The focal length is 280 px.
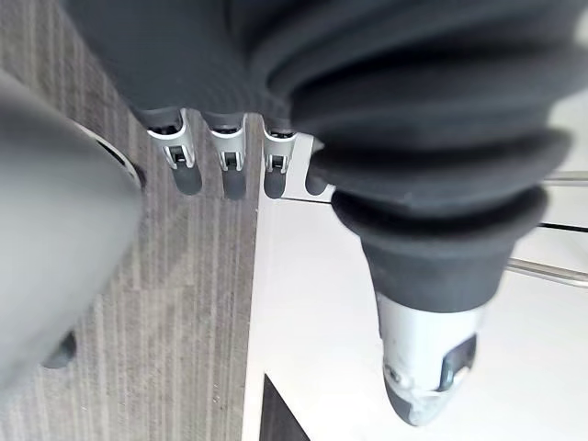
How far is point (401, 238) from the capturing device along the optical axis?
66mm

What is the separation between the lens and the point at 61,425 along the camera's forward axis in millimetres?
578

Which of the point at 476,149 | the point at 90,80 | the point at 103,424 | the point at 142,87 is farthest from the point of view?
the point at 103,424

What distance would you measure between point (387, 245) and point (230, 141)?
110mm

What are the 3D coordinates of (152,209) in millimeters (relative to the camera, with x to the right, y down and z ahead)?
(-313, -37, 579)

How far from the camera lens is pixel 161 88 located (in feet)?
0.27

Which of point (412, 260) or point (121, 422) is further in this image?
point (121, 422)

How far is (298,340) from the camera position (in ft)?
1.70

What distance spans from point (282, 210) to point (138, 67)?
498mm

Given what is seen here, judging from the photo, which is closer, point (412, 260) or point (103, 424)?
point (412, 260)

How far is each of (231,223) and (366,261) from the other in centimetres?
41.4

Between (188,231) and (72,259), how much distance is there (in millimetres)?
489

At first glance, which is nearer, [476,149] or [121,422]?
[476,149]

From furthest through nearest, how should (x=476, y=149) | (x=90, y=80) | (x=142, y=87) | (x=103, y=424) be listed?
1. (x=103, y=424)
2. (x=90, y=80)
3. (x=142, y=87)
4. (x=476, y=149)

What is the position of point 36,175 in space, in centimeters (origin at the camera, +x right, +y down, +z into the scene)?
(-12.0, -2.3, 12.5)

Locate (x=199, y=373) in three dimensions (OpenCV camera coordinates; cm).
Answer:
(-25.8, 37.1, 70.3)

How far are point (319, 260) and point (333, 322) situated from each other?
3.69 inches

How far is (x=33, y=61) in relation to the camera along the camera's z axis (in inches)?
17.94

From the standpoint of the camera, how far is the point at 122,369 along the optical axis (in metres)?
0.61

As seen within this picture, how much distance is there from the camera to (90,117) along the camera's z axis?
0.51m

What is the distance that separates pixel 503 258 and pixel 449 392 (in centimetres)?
7.5

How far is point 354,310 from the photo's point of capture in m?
0.36

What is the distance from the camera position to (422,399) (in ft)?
0.39
